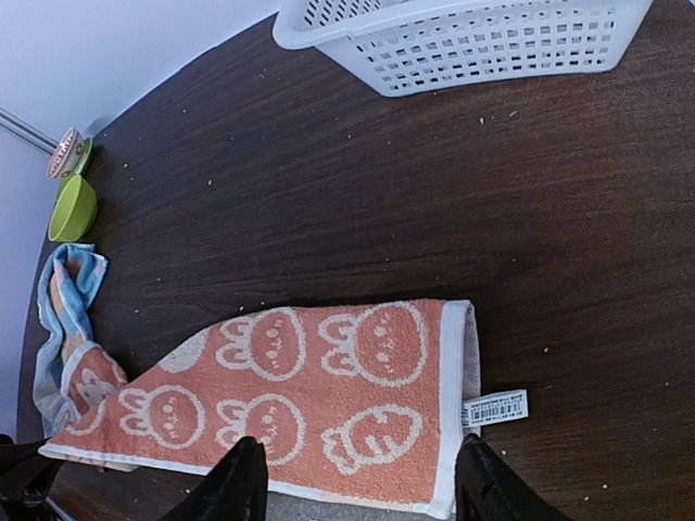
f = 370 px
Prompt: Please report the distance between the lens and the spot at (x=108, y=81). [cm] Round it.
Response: Estimated at 54 cm.

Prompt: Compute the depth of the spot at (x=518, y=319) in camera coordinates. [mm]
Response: Depth: 189 mm.

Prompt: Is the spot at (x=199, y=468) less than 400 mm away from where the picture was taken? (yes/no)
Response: Yes

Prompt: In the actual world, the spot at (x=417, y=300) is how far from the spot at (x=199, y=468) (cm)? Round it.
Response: My estimate is 19 cm.

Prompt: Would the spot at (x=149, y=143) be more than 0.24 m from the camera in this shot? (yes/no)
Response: Yes

